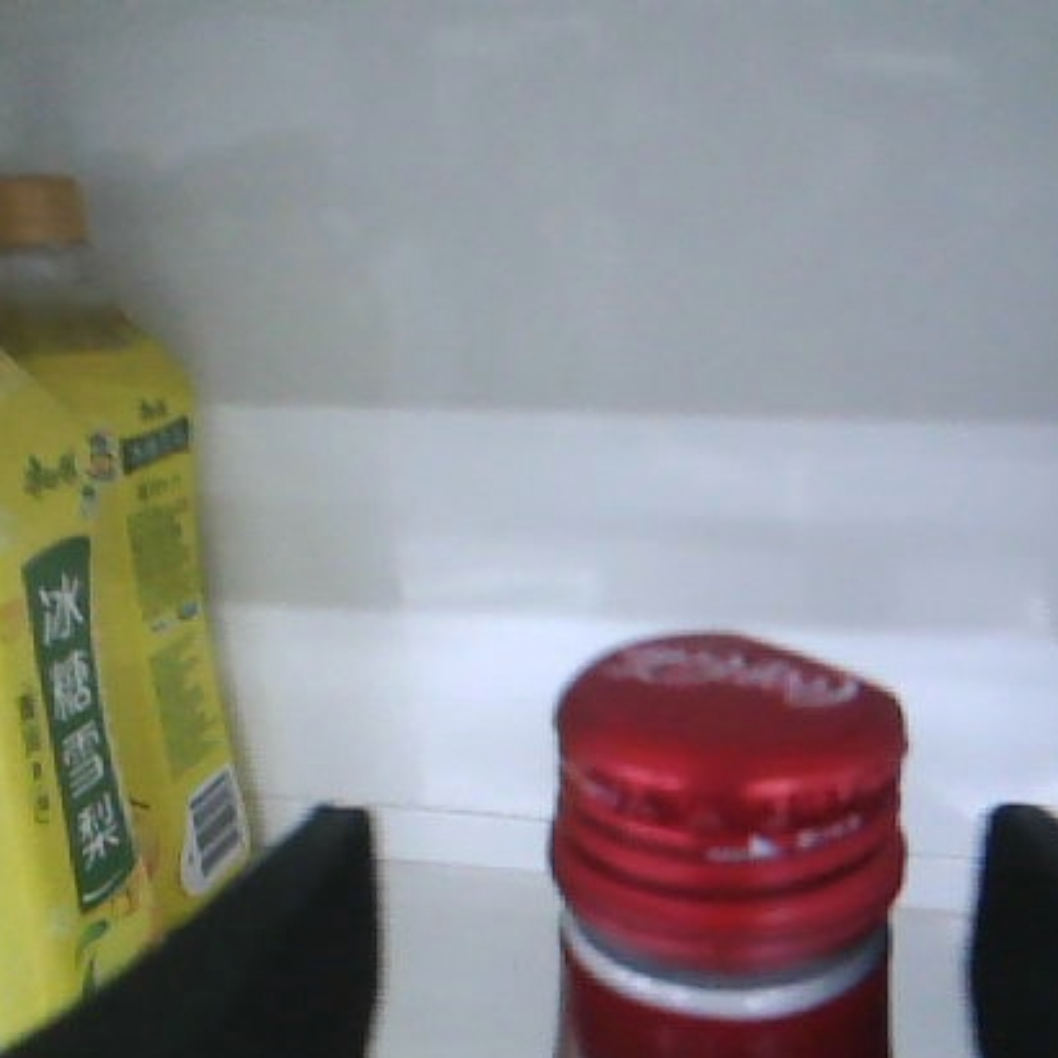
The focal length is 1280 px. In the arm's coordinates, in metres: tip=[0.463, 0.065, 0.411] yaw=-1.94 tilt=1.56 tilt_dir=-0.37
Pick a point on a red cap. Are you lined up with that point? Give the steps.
Red cap: pixel (731, 759)
Going straight down, the gripper lands at: (675, 899)
Offset right in the image ≈ 0.003 m
Offset up in the image ≈ -0.025 m, after correcting for the viewing angle (in raw pixels, the point is above the landing spot)
Image right, in the arm's axes = (cos(yaw), sin(yaw)) = (cos(-1.94), sin(-1.94)) = (-0.361, -0.933)
Image up, in the arm's axes = (-sin(yaw), cos(yaw)) = (0.933, -0.361)
Move = offset right × image right + offset up × image up = 0.003 × (-0.361, -0.933) + (-0.025) × (0.933, -0.361) = (-0.024, 0.006) m
Goal = tip + move = (0.463, 0.065) + (-0.024, 0.006) = (0.439, 0.071) m
Length of the move = √((-0.024)² + 0.006²) = 0.025 m
Lined up (within 0.02 m)? 0.025 ≥ 0.02, so no
